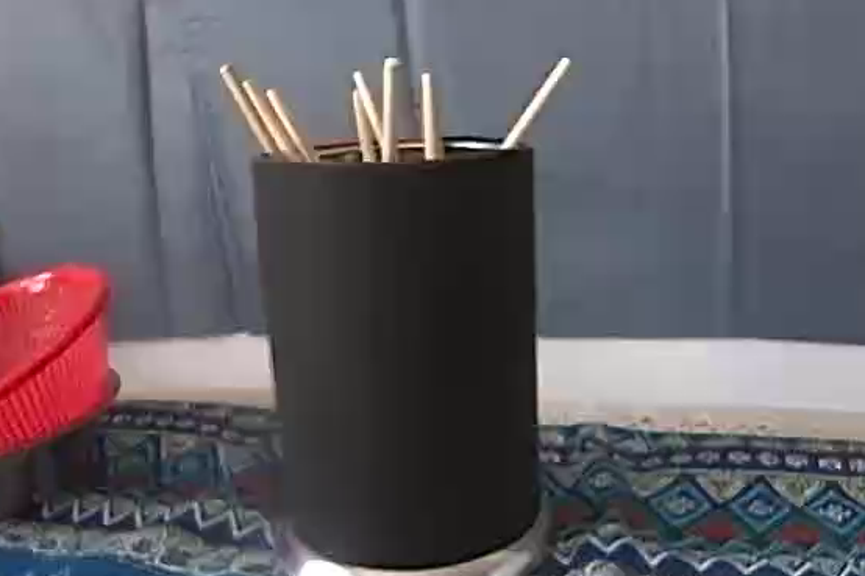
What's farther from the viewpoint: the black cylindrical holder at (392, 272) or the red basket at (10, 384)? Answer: The red basket is further away.
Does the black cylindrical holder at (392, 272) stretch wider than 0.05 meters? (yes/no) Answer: Yes
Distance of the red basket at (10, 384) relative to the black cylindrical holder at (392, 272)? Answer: roughly 18.9 centimeters
